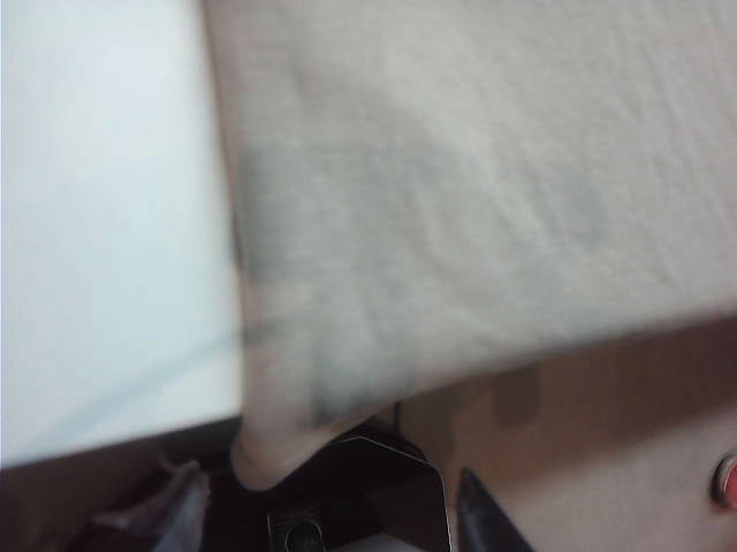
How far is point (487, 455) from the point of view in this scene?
39.58 inches

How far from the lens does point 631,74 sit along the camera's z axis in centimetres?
16.5

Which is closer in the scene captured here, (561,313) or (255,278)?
(255,278)

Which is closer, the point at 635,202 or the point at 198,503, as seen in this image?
the point at 198,503

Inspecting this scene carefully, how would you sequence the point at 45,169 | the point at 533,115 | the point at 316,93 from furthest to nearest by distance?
the point at 533,115
the point at 316,93
the point at 45,169

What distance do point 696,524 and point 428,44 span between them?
5.075ft

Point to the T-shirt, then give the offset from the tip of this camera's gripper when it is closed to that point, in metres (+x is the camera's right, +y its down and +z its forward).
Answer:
(271,454), offset (-0.013, -0.001, 0.013)

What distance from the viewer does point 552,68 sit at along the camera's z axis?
14.9 centimetres

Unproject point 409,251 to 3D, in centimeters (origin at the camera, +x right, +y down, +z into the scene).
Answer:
(0.7, -0.6, 12.4)

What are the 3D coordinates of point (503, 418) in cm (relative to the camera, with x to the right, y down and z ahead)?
(24.6, 27.6, 102.7)

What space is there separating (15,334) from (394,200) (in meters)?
0.078

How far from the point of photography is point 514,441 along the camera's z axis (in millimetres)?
1037

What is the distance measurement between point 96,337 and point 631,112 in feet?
0.526

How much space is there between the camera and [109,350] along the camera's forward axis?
3.70 inches

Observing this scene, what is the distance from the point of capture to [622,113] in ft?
0.532

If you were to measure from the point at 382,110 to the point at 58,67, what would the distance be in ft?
0.214

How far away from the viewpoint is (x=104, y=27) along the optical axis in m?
0.097

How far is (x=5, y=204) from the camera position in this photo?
0.289 ft
